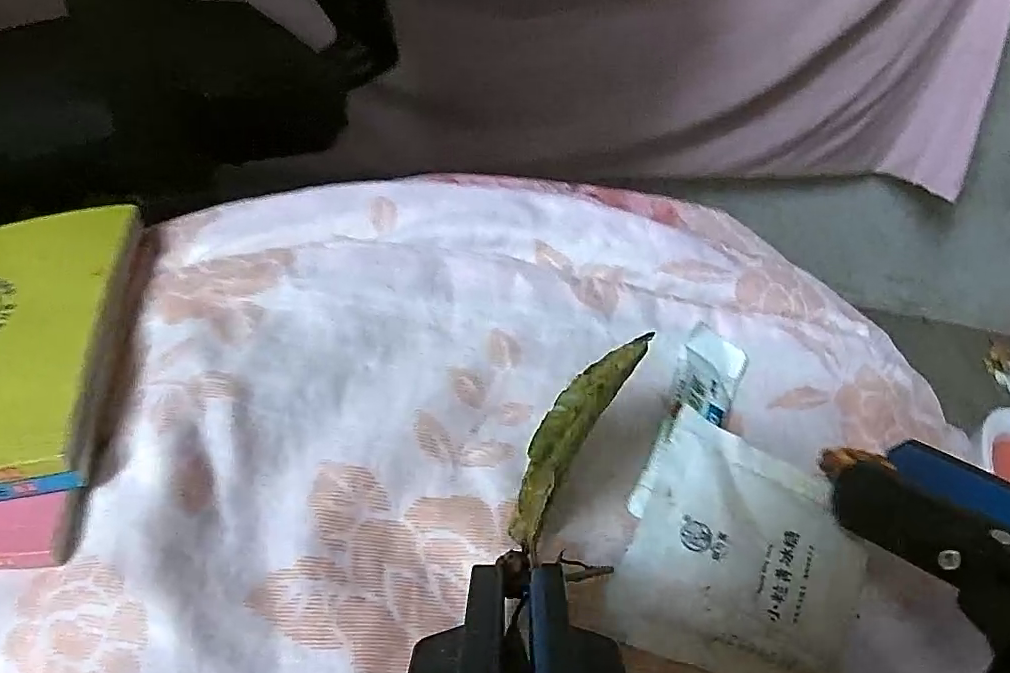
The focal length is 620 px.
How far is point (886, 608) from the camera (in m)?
0.154
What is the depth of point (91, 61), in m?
0.228
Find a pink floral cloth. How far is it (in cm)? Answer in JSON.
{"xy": [325, 392], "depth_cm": 15.2}
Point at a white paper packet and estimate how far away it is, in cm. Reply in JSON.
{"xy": [744, 551], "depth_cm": 14.1}
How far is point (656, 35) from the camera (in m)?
0.784
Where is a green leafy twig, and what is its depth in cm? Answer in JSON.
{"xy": [574, 422], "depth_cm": 13.2}
